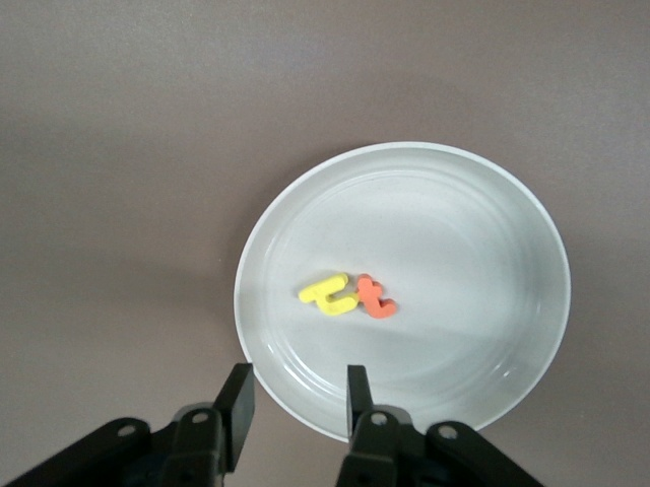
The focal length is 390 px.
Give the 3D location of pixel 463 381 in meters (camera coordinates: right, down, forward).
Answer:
(0.092, 0.092, 0.264)

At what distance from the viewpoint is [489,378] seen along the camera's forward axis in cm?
25.8

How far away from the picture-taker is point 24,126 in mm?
238

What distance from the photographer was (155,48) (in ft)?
0.732

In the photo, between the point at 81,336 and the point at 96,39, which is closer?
the point at 96,39

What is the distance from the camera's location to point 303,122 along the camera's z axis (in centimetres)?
23.1

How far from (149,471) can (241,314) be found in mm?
141

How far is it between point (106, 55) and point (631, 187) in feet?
1.046

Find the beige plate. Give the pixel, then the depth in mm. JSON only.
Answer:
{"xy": [457, 254], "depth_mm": 242}

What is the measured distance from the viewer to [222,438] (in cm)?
11.6

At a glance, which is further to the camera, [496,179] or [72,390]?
[72,390]

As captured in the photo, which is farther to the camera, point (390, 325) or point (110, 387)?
point (110, 387)

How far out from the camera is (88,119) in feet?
0.773

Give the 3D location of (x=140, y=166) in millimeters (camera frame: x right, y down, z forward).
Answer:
(-116, -49, 242)

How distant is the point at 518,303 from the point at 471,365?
0.052m

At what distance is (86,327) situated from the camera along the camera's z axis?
0.274 meters

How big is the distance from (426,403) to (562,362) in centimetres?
9.6

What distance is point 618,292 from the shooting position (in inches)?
9.85
